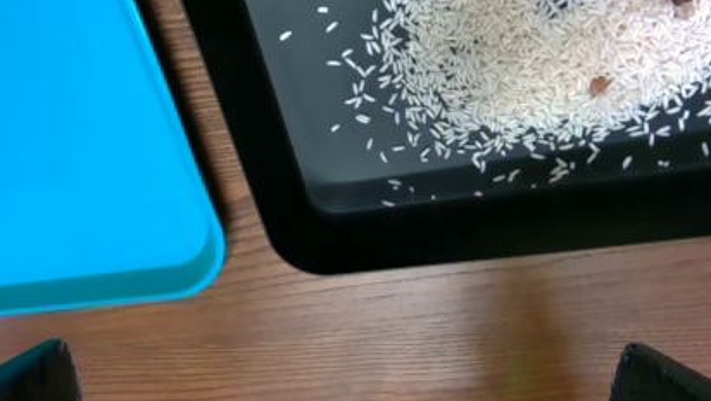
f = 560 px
the spot at pixel <556, 346> z-depth - 33.0 cm.
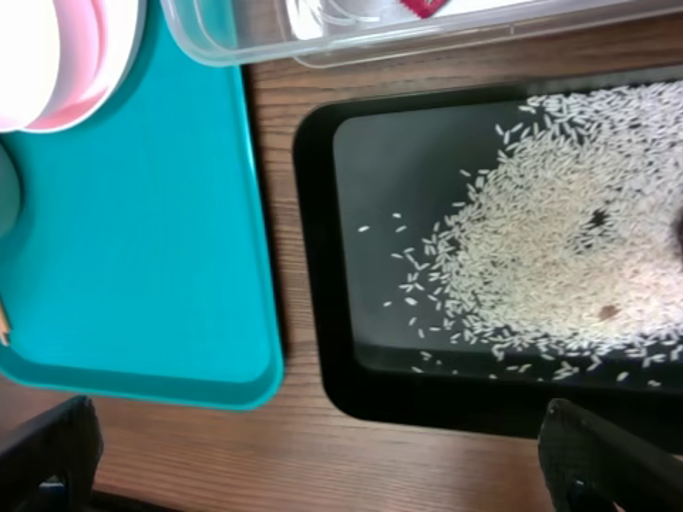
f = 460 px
the spot at pixel <584, 100> z-depth - 23.0 cm.
